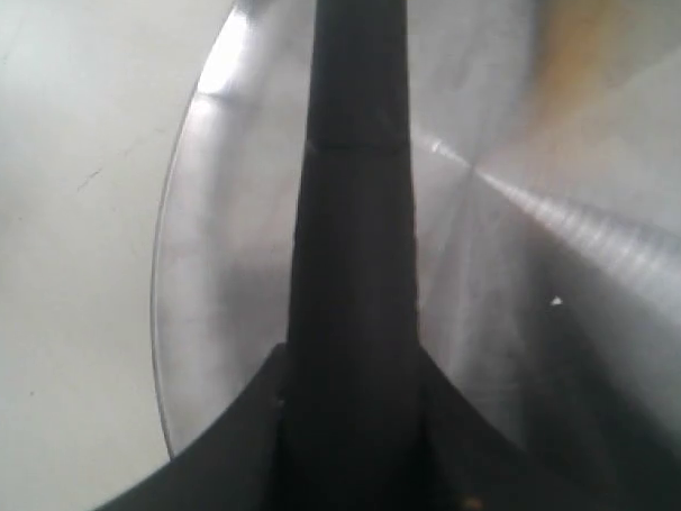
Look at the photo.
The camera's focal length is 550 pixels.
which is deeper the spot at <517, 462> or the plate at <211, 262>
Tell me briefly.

Probably the plate at <211, 262>.

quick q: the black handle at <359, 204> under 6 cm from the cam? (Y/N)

N

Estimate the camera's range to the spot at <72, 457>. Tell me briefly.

I'd say 26.3 cm.

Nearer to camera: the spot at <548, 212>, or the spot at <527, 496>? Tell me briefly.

The spot at <527, 496>, by the look of it.

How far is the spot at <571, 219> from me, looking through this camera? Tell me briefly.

Around 13.1 cm.

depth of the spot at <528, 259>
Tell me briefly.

Around 13.7 cm.

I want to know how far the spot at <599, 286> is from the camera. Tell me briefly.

Somewhere near 12.4 cm.

